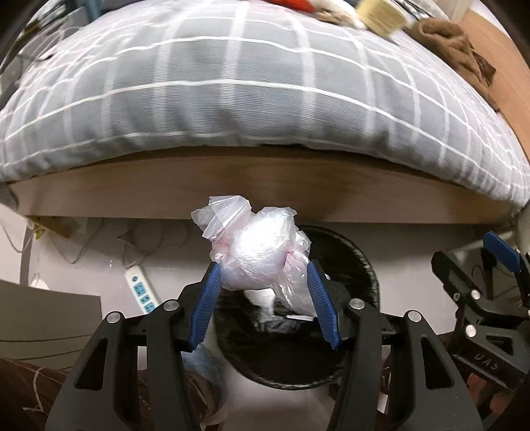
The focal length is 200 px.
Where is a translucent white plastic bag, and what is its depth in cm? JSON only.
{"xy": [260, 250], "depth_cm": 10.6}
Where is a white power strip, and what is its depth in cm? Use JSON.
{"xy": [140, 287], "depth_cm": 47.4}
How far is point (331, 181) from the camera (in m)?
0.217
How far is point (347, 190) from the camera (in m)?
0.236
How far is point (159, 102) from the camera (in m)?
0.106
